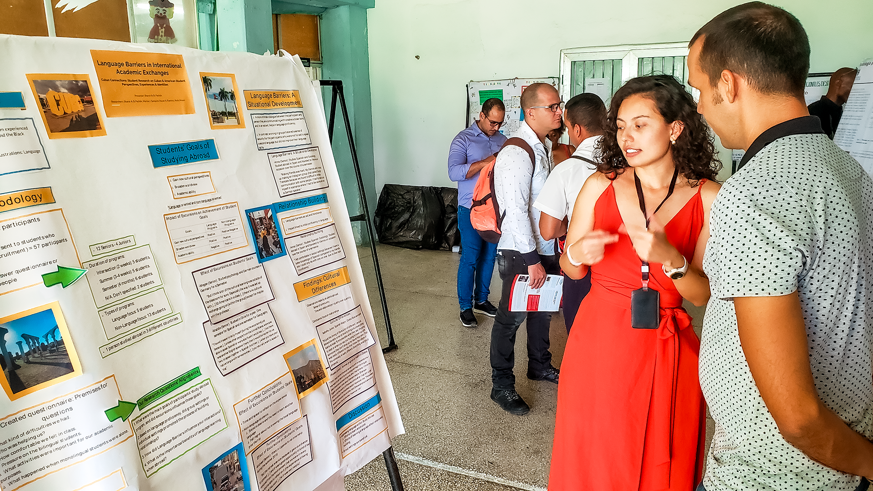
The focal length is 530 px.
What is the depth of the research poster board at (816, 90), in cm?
433.2
